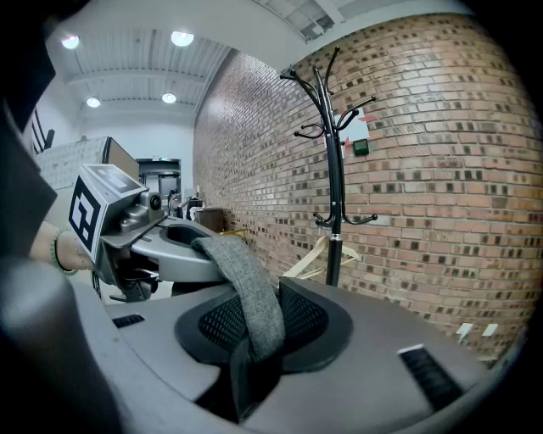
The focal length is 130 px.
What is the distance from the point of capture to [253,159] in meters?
1.416

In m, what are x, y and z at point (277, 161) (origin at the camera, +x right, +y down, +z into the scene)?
(0.071, -0.506, 1.131)

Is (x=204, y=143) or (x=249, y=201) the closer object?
(x=249, y=201)

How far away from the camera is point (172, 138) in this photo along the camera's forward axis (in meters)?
4.136

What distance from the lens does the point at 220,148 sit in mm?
2197

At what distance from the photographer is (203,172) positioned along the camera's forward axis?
331.4 cm

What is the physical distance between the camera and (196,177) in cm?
420.4

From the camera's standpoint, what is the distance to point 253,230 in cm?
157.7

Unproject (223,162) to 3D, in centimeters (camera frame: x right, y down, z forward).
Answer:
(-82.6, -95.3, 210.1)

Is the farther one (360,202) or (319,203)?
(319,203)

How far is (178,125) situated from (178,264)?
270.49 inches

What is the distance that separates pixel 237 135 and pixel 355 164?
5.452ft

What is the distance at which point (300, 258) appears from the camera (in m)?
1.050

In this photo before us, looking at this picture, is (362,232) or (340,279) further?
(340,279)

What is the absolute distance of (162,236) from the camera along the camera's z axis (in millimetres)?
113

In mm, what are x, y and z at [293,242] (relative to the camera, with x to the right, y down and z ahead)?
(208, 228, 1093)

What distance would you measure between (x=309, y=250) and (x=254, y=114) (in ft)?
5.289

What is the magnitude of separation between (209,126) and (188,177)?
2.827m

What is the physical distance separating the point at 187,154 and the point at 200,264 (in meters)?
6.294

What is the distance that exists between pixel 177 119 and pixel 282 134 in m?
6.213

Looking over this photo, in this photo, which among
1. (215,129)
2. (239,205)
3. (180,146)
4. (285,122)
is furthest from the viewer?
(180,146)

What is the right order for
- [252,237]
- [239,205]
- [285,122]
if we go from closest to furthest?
[285,122] → [252,237] → [239,205]

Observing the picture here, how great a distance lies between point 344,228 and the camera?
75.9cm
